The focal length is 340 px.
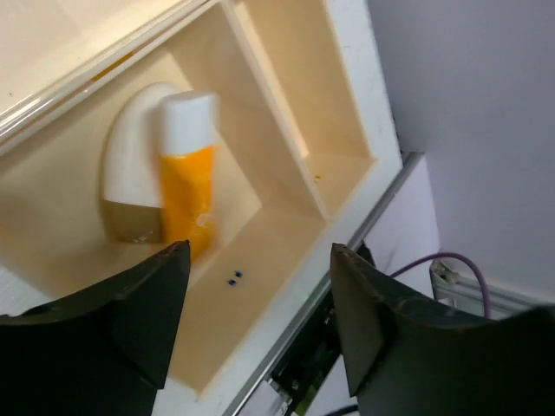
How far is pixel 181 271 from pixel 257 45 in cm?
20.0

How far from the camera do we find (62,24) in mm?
177

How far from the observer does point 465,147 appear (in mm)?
467

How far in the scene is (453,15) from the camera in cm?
36.3

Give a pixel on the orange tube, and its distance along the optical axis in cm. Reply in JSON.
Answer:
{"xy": [186, 186], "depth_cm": 18.5}

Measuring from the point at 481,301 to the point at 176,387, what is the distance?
0.57 m

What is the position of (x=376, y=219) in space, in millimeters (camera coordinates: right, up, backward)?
(140, -11, -452)

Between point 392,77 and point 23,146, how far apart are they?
42.7 cm

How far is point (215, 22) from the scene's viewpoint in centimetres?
17.5

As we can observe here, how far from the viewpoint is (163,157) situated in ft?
0.58

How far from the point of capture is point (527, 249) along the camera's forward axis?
524 millimetres

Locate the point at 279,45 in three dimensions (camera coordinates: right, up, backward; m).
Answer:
(0.007, 0.125, -0.255)

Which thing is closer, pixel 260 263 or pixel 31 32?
pixel 31 32

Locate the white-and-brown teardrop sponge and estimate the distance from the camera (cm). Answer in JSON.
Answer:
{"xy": [127, 178], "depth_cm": 19.0}

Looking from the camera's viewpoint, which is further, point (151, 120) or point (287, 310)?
point (287, 310)

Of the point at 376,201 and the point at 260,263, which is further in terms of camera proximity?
the point at 376,201

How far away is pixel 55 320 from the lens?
2.49 inches

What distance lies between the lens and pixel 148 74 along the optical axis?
0.21 meters

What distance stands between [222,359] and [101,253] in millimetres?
101
